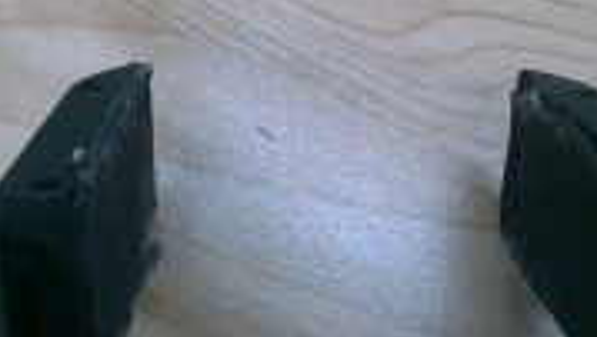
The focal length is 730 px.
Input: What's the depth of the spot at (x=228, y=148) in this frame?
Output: 11.2 cm
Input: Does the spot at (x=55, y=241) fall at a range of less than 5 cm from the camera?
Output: no
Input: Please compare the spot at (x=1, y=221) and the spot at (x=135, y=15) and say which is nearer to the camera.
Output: the spot at (x=1, y=221)
